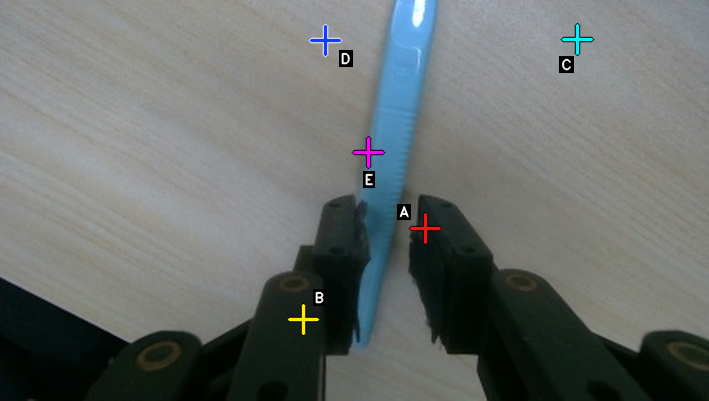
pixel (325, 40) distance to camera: 11.1 centimetres
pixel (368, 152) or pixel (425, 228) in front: pixel (425, 228)
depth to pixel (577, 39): 10.6 centimetres
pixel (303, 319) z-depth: 5.9 centimetres
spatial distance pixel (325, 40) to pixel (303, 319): 8.6 centimetres
